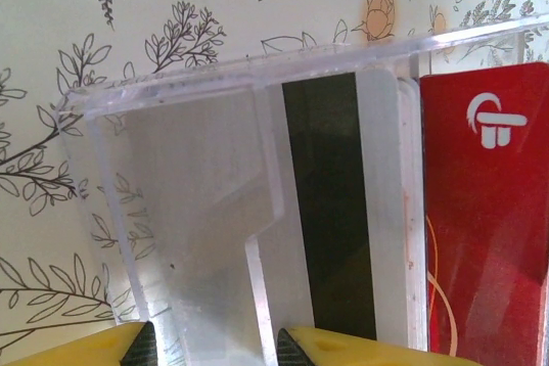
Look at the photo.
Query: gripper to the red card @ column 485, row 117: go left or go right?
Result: right
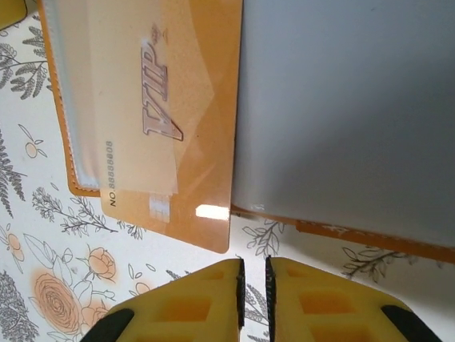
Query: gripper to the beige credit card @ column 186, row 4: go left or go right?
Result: left
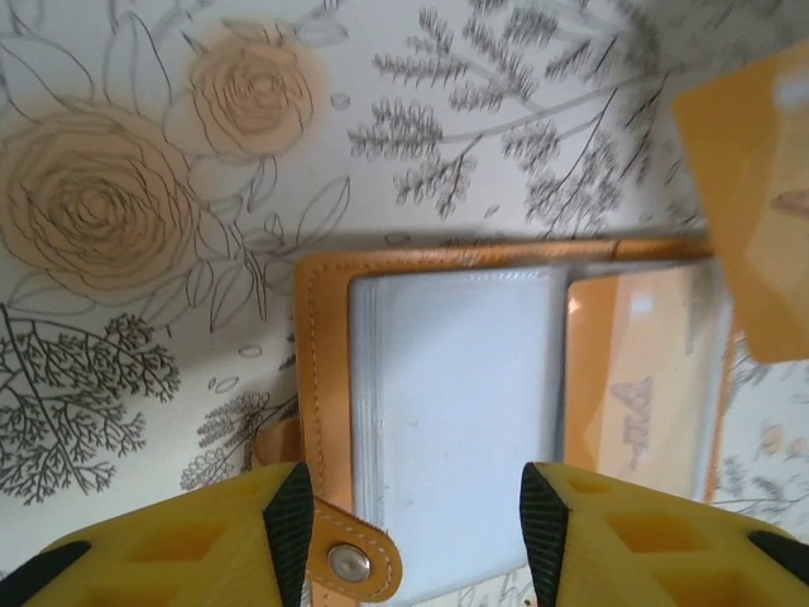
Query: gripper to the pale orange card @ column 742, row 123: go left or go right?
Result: right
